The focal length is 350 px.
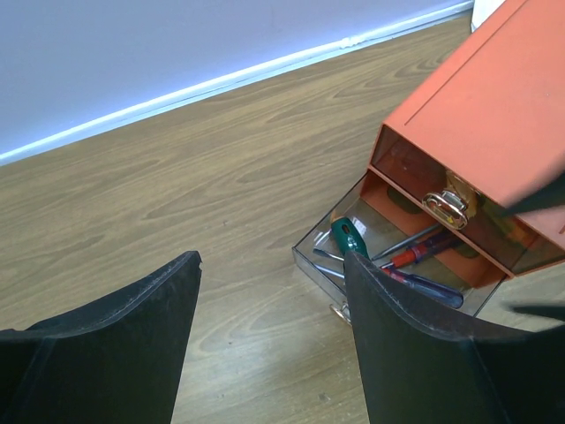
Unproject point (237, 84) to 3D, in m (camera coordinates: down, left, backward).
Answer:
(-0.185, 0.066, -0.484)

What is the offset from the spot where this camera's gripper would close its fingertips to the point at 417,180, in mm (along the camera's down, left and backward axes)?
(-50, -124, -157)

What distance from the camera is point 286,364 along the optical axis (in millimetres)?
351

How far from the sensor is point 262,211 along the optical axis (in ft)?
1.354

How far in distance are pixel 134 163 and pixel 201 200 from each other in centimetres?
10.9

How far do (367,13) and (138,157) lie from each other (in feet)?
1.231

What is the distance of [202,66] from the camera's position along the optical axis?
0.465 m

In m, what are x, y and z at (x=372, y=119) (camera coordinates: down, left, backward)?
(-0.126, -0.115, -0.451)

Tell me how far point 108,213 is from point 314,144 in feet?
0.889

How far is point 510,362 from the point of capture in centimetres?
4.5

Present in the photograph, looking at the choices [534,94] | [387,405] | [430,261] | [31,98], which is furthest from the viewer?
[31,98]

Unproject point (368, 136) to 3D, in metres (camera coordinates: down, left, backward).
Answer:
(-0.102, -0.107, -0.442)

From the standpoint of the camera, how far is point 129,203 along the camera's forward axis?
426 mm

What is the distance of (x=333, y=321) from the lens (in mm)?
364

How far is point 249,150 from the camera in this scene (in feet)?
1.456

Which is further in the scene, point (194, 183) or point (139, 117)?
point (139, 117)

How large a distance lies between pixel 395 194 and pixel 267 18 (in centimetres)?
27.5

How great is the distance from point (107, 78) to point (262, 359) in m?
0.385

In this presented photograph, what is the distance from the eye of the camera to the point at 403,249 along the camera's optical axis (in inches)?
15.07

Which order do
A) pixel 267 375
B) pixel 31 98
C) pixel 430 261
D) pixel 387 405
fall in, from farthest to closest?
1. pixel 31 98
2. pixel 430 261
3. pixel 267 375
4. pixel 387 405

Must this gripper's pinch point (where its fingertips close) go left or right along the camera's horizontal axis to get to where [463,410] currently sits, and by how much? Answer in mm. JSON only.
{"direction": "right", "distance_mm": 36}

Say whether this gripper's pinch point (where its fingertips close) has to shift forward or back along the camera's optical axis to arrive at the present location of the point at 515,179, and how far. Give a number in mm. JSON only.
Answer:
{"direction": "forward", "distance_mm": 104}

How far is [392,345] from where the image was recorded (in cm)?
8.4

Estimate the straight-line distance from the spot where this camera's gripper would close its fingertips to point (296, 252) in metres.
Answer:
0.215

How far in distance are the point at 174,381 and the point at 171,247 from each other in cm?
30.3

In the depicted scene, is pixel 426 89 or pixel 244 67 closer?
pixel 426 89

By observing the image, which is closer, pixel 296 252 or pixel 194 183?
pixel 296 252
